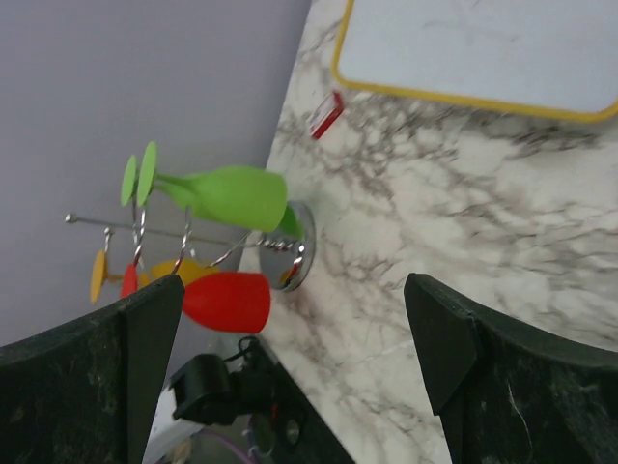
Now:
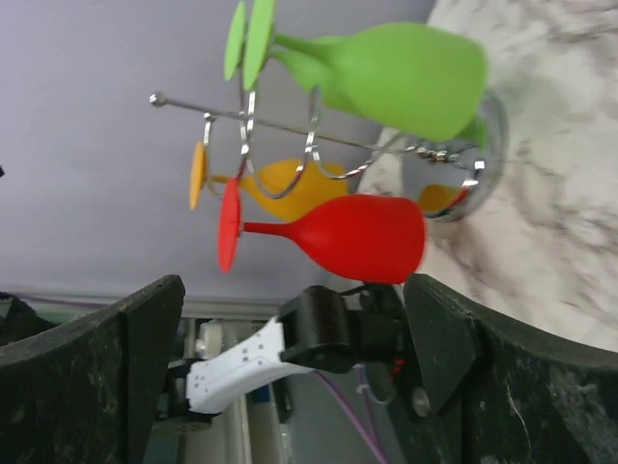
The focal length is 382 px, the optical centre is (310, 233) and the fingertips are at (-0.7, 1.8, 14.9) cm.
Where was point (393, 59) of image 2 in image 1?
[232, 186]
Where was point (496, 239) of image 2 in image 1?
[318, 291]
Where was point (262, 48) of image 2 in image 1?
[149, 182]
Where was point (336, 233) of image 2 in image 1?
[209, 298]
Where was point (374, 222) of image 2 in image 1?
[233, 287]
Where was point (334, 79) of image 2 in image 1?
[200, 201]
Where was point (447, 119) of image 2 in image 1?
[271, 218]
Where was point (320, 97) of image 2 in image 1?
[191, 212]
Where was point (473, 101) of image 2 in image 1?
[283, 206]
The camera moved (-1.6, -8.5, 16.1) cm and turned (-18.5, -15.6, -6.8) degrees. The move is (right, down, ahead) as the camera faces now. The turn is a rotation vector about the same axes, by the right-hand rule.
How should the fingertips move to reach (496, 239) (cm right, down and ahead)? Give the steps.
Match in image 1: (318, 291)
Lens distortion: small
Corrected for the turn = (318, 291) rotated by (18.5, 15.6, 6.8) degrees = (426, 173)
Parallax in x = 426 - 496 = -70 px
Pixels from centre = 426 - 310 = 116 px
Depth = (focal length * move right - pixels from centre * move ahead) / parallax = (382 * (-1.6) - 116 * 16.1) / (-70) = (-611.2 - 1867.6) / (-70) = -2478.8 / (-70) = 35.4 cm
Right of the camera ≈ 17.4 cm
Down from the camera ≈ 0.5 cm
From the fingertips = (right, down, depth) - fingertips = (17.4, 0.5, 35.4) - (-0.7, 1.8, 14.9) = (18.1, -1.3, 20.5) cm
Between the fingers? no
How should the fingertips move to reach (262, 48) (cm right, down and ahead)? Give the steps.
Match in image 1: (149, 182)
Lens distortion: small
Corrected for the turn = (149, 182) rotated by (18.5, 15.6, 6.8) degrees = (266, 41)
Parallax in y = 41 - 48 = -7 px, too small to triangulate
Depth ≈ 23.6 cm
Right of the camera = (x - centre x) * depth / focal length = (262 - 310) * 23.6 / 382 = -3.0 cm
Down from the camera = (y - centre y) * depth / focal length = (48 - 233) * 23.6 / 382 = -11.4 cm
From the fingertips = (right, down, depth) - fingertips = (-3.0, -11.4, 23.6) - (-0.7, 1.8, 14.9) = (-2.3, -13.2, 8.7) cm
Between the fingers? no
